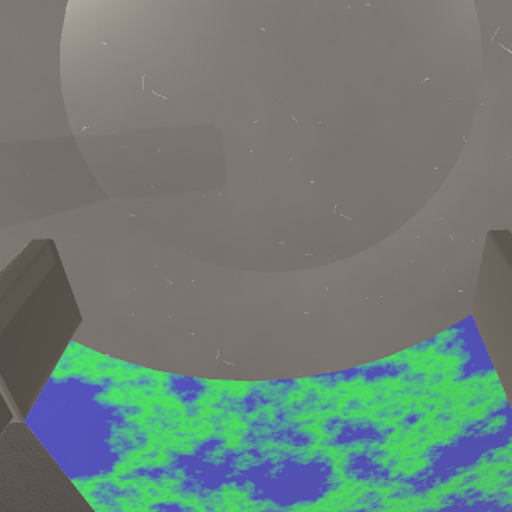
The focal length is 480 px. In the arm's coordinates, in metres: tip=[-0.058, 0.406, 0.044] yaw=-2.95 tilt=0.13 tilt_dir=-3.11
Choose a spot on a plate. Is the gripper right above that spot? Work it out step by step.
Plate: at (256, 99)
Going straight down, the gripper lands at: (258, 147)
Offset right in the picture: about 0.000 m
Offset up in the picture: about 0.017 m
Picture right, in the arm's axes = (cos(yaw), sin(yaw)) = (cos(-2.95), sin(-2.95)) = (-0.982, -0.190)
Picture up, in the arm's axes = (-sin(yaw), cos(yaw)) = (0.190, -0.982)
Move = offset right * picture right + offset up * picture up = 0.000 * (-0.982, -0.190) + 0.017 * (0.190, -0.982) = (0.003, -0.017) m
New position = tip + move = (-0.058, 0.406) + (0.003, -0.017) = (-0.055, 0.389) m
Length of the move = sqrt(0.003^2 + (-0.017)^2) = 0.017 m
Lined up (within 0.02 m)? 0.017 < 0.02, so yes
